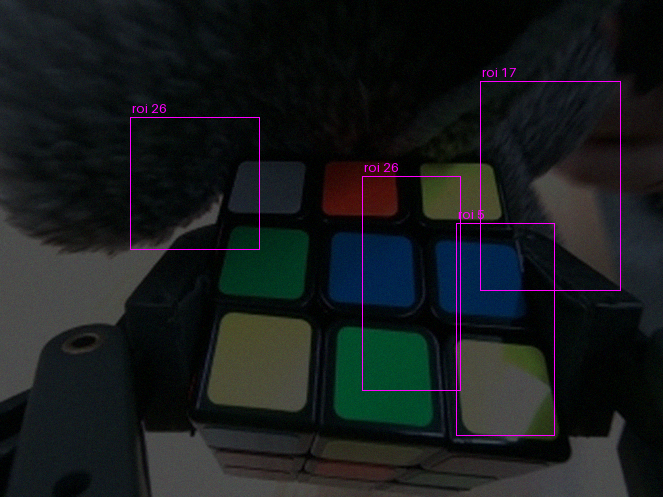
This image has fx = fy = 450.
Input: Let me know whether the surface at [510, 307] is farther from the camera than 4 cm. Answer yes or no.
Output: Yes.
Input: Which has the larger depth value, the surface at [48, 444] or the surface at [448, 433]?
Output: The farther one is the surface at [448, 433].
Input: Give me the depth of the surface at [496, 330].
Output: About 8.1 cm from the camera.
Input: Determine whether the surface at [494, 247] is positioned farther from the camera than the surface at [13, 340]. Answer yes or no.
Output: No.
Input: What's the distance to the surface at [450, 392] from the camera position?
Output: Maybe 7.4 cm.
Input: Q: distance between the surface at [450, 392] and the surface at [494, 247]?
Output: 3.1 cm
